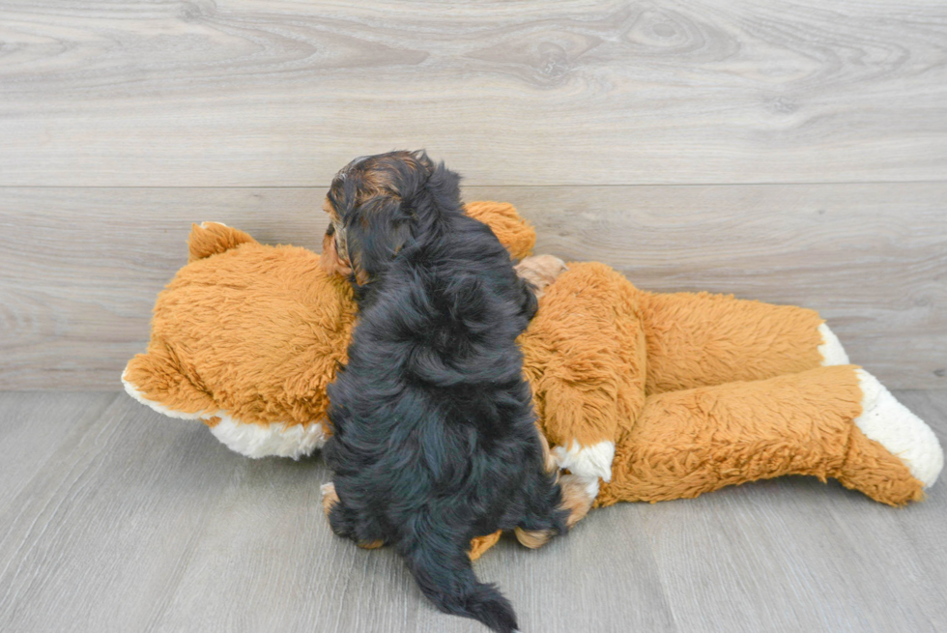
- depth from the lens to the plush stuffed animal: 0.523 m
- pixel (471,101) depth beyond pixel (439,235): 0.104 m
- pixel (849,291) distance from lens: 0.645 m
